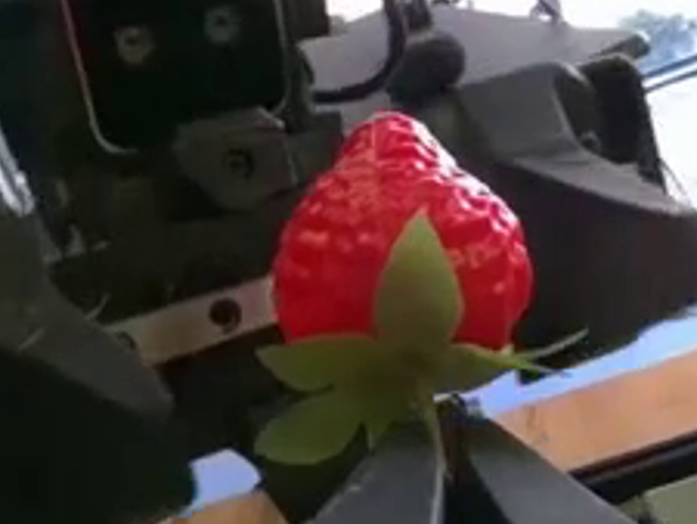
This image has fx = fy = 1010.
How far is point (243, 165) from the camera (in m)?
0.200
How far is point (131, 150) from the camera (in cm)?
20.2
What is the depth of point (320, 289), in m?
0.108
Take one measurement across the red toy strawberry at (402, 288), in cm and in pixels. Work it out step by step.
Actual size ≈ 2.9 cm
Edge pixels: (273, 284), (530, 293)
Size in pixels = sqrt((530 - 273)^2 + (293 - 284)^2) = 257 px
